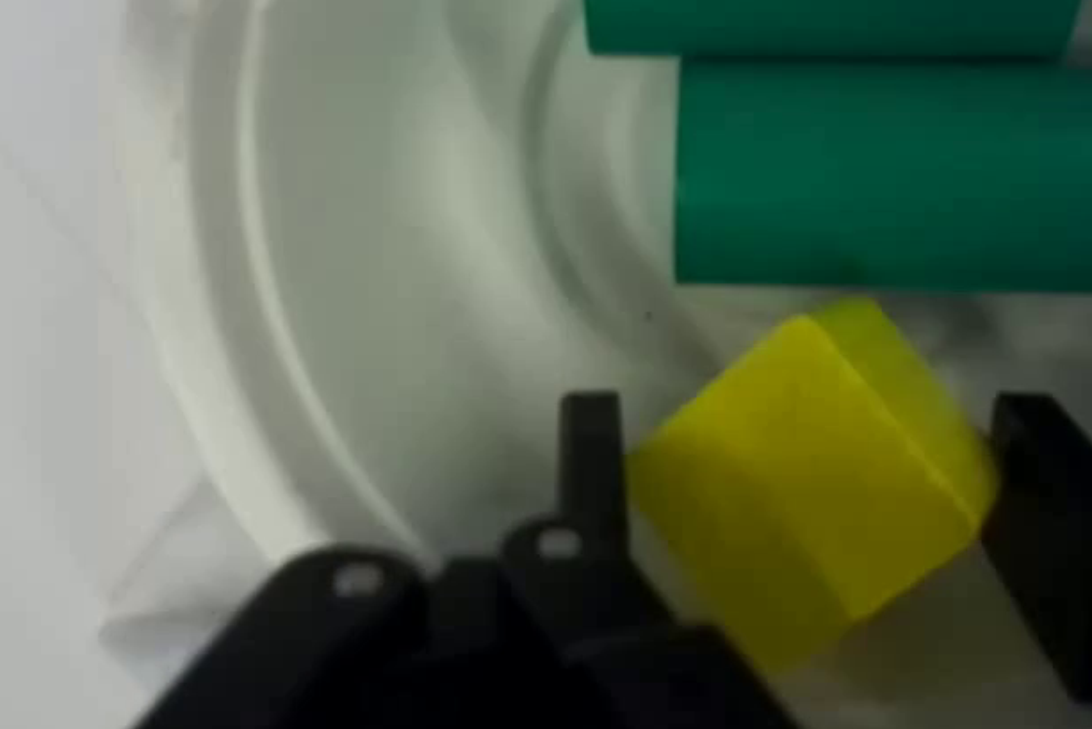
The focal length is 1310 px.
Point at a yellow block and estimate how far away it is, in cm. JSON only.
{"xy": [822, 485], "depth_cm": 14.9}
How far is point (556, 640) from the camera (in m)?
0.11
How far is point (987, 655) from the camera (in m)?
0.16
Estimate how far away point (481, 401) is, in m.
0.18
